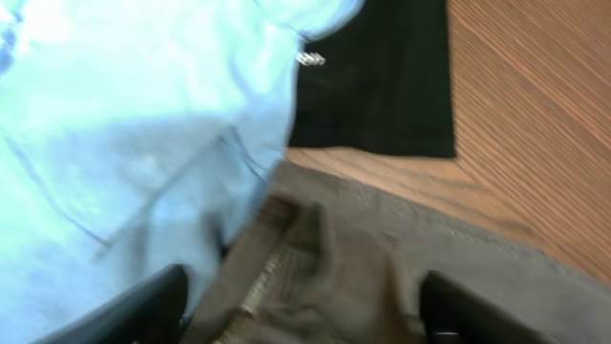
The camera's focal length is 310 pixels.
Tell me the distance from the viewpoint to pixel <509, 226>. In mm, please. 218
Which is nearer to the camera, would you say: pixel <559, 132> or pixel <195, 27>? pixel <195, 27>
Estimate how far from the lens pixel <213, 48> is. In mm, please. 157
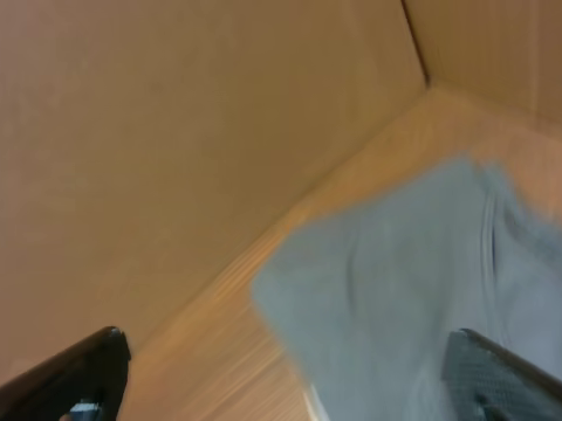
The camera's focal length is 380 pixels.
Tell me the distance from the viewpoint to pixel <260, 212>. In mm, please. 547
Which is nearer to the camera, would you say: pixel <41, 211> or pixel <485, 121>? pixel <41, 211>
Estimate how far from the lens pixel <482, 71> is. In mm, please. 466
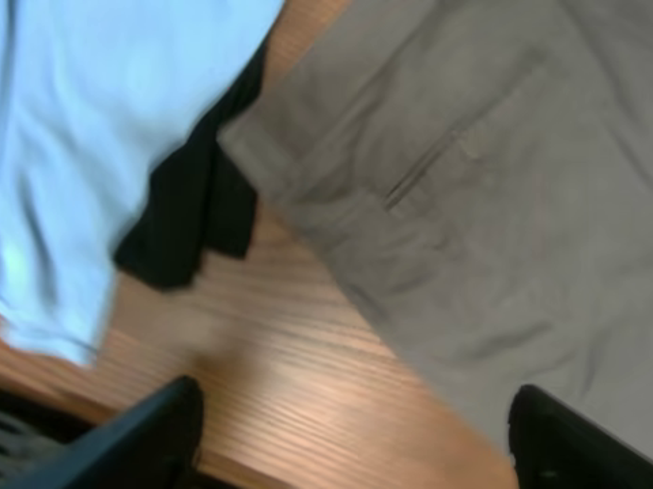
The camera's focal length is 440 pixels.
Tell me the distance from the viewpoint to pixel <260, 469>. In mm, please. 344
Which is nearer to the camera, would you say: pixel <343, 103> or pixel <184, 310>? pixel <343, 103>
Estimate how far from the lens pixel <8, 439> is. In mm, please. 325
